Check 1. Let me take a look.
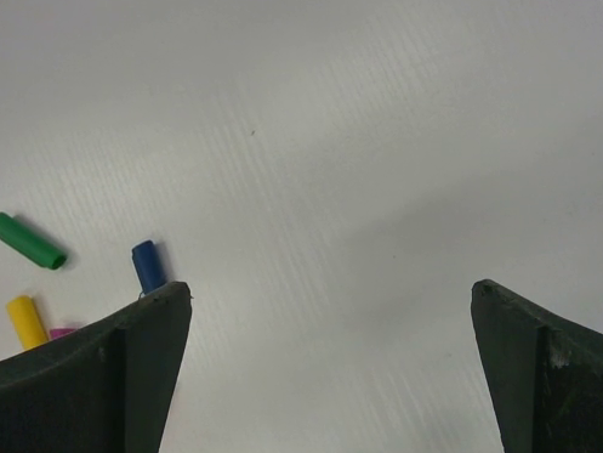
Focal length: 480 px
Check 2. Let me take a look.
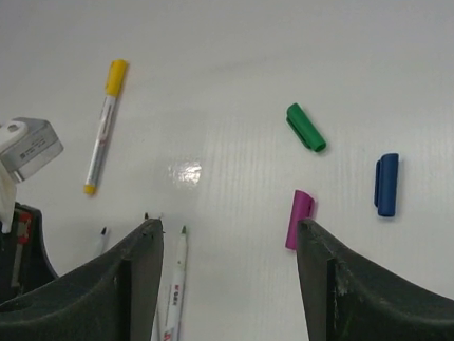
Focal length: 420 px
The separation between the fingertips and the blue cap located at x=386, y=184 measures 158 mm.
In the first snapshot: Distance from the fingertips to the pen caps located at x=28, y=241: 190 mm.
